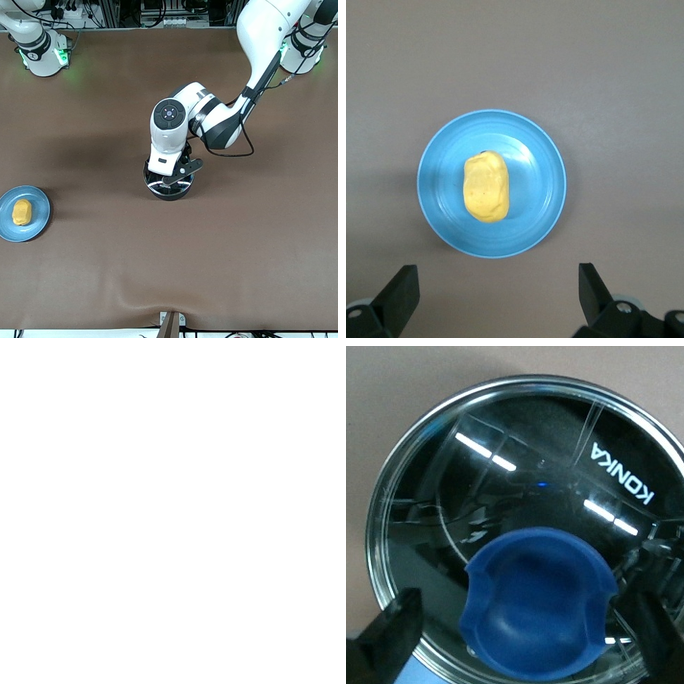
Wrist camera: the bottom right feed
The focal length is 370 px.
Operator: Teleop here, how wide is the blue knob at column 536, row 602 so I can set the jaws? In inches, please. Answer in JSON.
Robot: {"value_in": 2.3}
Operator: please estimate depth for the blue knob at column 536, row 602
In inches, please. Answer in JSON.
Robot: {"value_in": 6.0}
